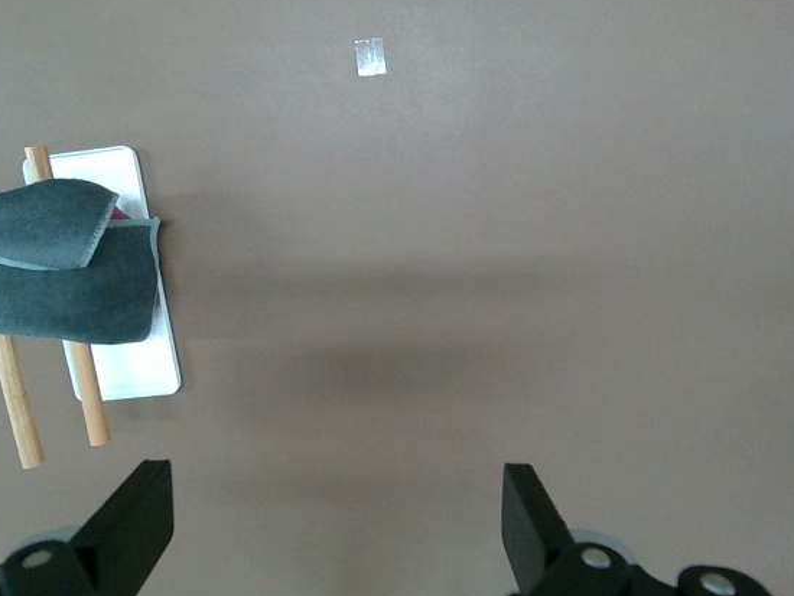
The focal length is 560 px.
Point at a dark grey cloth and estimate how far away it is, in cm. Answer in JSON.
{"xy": [41, 263], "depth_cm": 40.4}
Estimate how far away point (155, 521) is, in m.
0.14
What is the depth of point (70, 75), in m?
0.50
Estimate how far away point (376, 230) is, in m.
0.52
